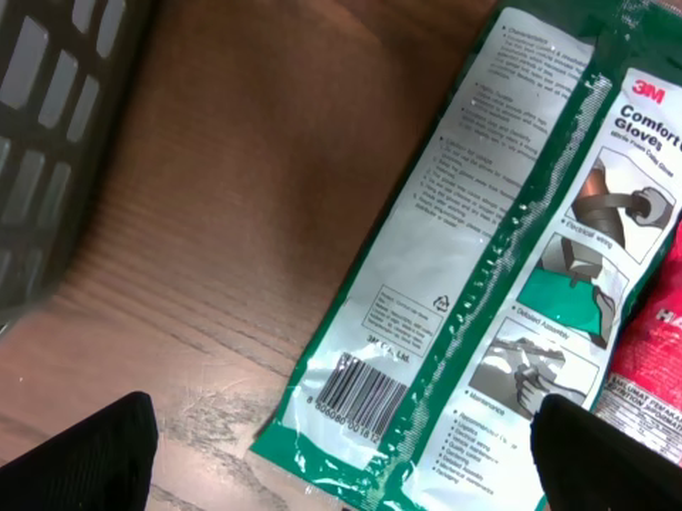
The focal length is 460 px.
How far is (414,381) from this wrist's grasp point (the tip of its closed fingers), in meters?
0.135

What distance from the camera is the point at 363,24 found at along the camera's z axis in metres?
0.238

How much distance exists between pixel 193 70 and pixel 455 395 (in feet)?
0.679

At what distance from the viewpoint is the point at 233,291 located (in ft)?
0.762

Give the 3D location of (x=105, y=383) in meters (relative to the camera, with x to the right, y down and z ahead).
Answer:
(-0.118, 0.065, 0.229)

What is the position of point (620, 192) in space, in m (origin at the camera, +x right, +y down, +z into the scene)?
(0.134, -0.030, 0.221)

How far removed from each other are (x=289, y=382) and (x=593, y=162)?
0.598 feet

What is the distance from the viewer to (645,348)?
221mm

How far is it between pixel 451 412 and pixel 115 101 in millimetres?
219

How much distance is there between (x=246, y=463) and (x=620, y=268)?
0.207 metres

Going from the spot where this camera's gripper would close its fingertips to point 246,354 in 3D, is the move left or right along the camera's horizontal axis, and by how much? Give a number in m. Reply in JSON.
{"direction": "left", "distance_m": 0.046}

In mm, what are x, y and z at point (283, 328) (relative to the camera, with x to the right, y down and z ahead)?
(-29, 37, 233)

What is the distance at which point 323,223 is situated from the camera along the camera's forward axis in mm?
235

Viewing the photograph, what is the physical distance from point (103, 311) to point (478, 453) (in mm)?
197

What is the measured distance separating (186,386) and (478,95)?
0.675ft

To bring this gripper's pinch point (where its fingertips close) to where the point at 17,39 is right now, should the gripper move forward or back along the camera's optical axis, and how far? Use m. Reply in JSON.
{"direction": "forward", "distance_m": 0.039}

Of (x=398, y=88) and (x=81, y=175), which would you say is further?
(x=398, y=88)

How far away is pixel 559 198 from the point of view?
0.222 m

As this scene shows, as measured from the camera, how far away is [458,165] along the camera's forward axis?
227 mm

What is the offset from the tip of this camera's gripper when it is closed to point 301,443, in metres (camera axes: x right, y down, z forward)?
(-0.017, 0.057, 0.128)

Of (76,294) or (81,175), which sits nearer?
(81,175)

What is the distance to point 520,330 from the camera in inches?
8.71

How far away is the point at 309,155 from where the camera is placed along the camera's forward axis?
235 mm

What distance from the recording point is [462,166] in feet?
0.744
